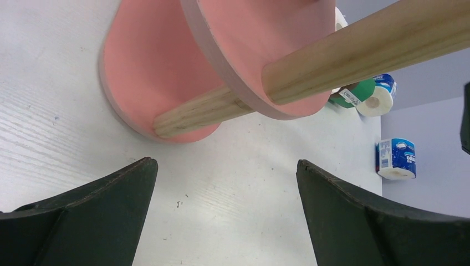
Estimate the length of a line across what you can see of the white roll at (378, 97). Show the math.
True size ≈ 13.9 cm
Edge pixels: (368, 116), (391, 77)
Size in pixels = √((391 - 368)² + (116 - 77)²) = 45 px
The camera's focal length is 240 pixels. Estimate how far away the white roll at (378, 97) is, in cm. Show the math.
Distance = focal length × true size / size in pixels = 240 × 13.9 / 45 = 74.1 cm
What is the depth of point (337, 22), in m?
0.484
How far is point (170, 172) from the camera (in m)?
0.314
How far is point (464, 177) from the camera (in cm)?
71.6
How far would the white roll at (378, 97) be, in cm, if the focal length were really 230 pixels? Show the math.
Distance = focal length × true size / size in pixels = 230 × 13.9 / 45 = 71.0 cm
